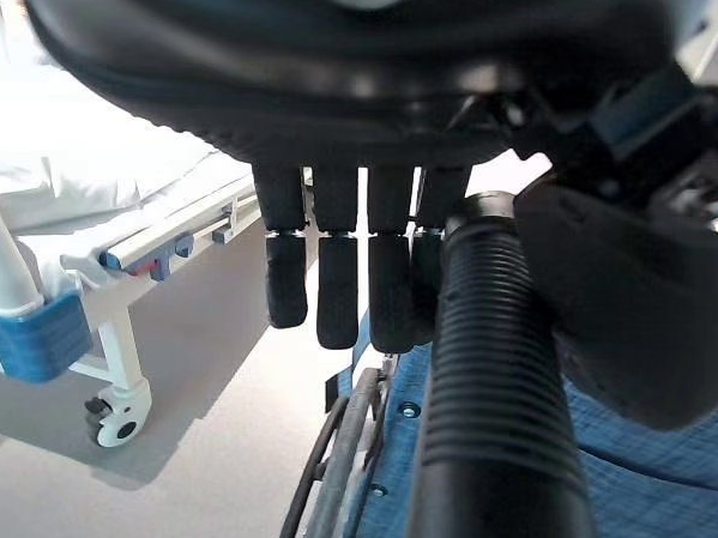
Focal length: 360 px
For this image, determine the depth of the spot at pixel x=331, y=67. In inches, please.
Depth: 2.0 inches.
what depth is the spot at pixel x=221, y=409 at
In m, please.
0.672 meters, roughly.
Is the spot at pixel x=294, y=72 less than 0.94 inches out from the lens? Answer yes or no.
No.
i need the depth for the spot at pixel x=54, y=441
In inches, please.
22.8 inches.
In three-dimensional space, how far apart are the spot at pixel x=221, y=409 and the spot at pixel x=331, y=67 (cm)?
Around 72.9 centimeters.
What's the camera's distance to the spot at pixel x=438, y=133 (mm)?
The depth is 65 millimeters.
